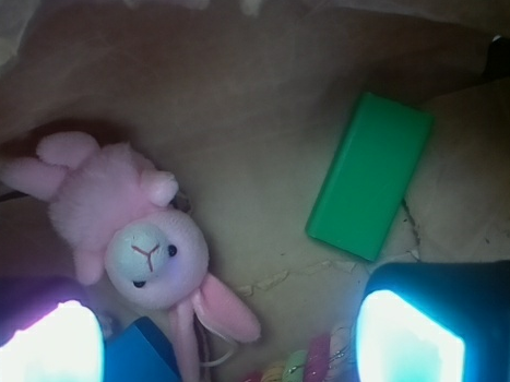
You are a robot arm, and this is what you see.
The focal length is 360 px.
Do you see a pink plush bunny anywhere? Yep.
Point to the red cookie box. The camera can't see the red cookie box from here.
